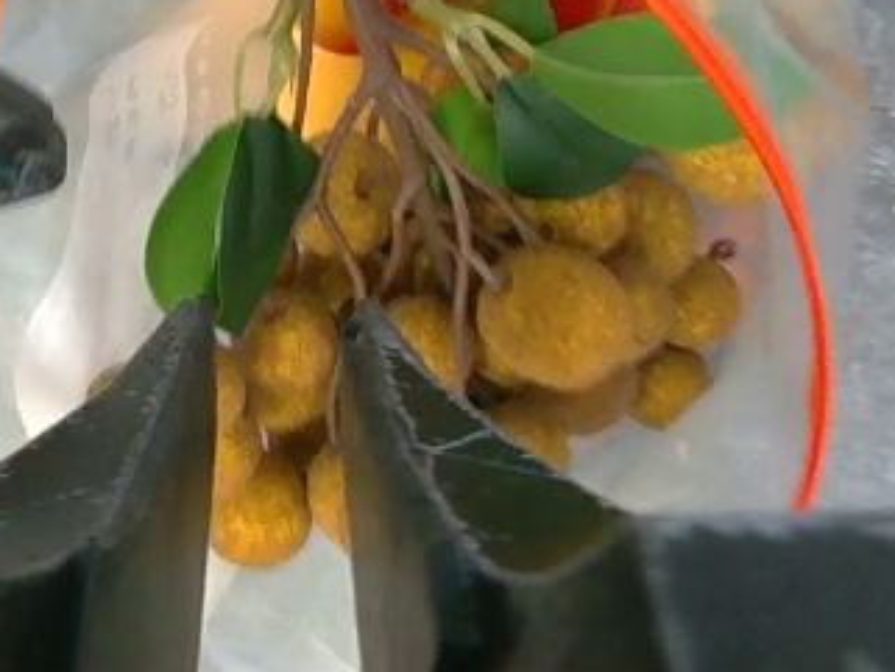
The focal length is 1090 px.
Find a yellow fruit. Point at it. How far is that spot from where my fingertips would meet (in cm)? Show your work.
Where the fingertips would meet: pixel (276, 313), depth ≈ 14.9 cm
Yellow fruit: pixel (263, 520), depth ≈ 22.8 cm
Forward = object depth - fingertip depth = 22.8 - 14.9 = 7.9 cm
Right of the fingertips ≈ -0.4 cm
Down from the fingertips ≈ 5.2 cm
Total distance = sqrt(forward^2 + right^2 + down^2) = sqrt(7.9^2 + (-0.4)^2 + 5.2^2) = 9.5 cm
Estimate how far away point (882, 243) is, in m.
0.350
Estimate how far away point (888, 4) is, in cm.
34.3
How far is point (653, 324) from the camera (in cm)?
21.1
